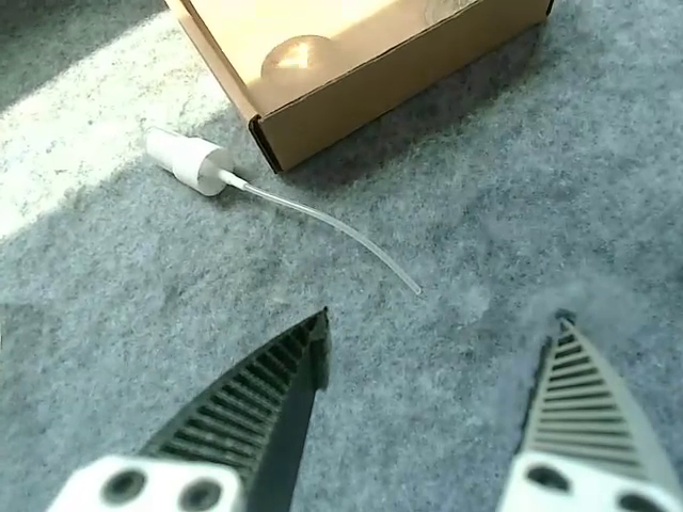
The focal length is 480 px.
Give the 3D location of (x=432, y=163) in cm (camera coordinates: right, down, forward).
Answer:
(4.1, -4.1, 21.6)

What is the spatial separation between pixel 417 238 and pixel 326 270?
0.04m

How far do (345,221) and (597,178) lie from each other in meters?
0.11

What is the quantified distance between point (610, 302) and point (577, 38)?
0.12 m

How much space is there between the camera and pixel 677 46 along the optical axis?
216 millimetres

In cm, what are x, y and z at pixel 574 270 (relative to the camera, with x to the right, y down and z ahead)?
(9.2, 0.6, 19.1)

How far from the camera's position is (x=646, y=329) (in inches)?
7.11

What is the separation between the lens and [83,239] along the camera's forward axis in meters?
0.23

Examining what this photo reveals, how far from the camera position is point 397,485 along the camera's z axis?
0.579 ft

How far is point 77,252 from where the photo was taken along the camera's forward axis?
229mm

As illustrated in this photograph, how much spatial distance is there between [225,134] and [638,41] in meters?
0.20

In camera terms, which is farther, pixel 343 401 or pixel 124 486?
pixel 343 401

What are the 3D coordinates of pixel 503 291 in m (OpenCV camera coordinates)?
(0.065, 0.015, 0.193)

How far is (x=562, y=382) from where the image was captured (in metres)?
0.10

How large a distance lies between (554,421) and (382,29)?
0.21 metres

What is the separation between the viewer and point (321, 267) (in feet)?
0.68

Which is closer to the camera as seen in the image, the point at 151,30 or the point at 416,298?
the point at 416,298

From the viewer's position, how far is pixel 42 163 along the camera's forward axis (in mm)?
250

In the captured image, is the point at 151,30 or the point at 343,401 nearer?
the point at 343,401

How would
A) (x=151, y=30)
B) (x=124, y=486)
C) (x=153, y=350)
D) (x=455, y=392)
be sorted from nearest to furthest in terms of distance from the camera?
1. (x=124, y=486)
2. (x=455, y=392)
3. (x=153, y=350)
4. (x=151, y=30)

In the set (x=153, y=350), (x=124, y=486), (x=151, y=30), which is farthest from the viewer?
(x=151, y=30)

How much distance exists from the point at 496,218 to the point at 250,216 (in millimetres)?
109

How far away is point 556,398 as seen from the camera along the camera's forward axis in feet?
0.31
